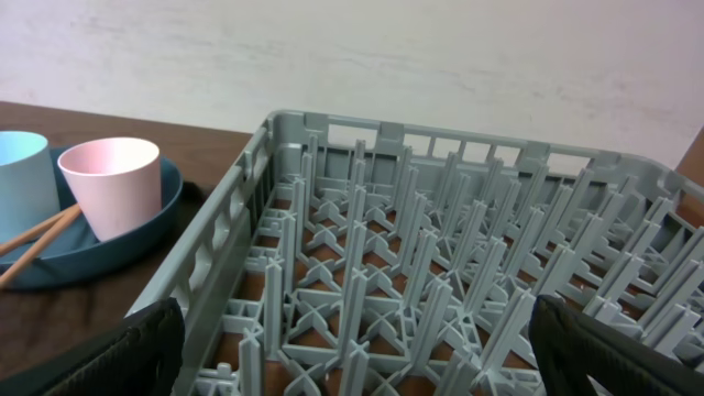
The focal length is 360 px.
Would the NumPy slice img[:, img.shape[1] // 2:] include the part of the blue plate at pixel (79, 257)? no
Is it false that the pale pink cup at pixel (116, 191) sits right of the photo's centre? yes
